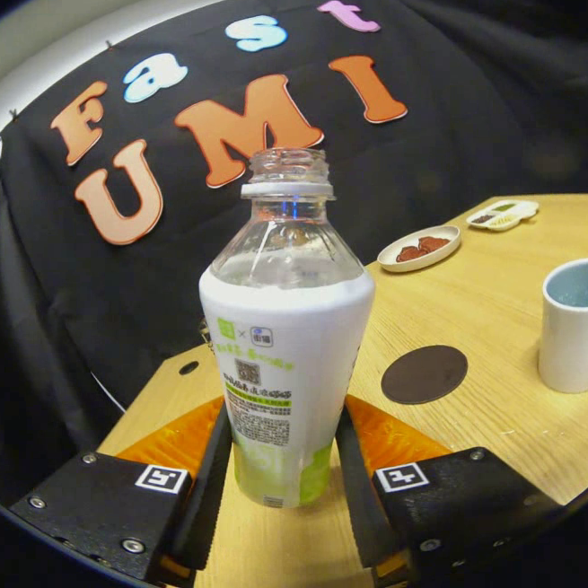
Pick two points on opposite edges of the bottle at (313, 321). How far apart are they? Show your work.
True size ~ 5.2 cm
Edges: (212, 341), (370, 310)
Size in pixels = sqrt((370 - 212)**2 + (341 - 310)**2) = 161 px
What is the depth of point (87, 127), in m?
0.639
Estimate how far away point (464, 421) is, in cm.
18.4
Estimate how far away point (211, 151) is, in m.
0.656
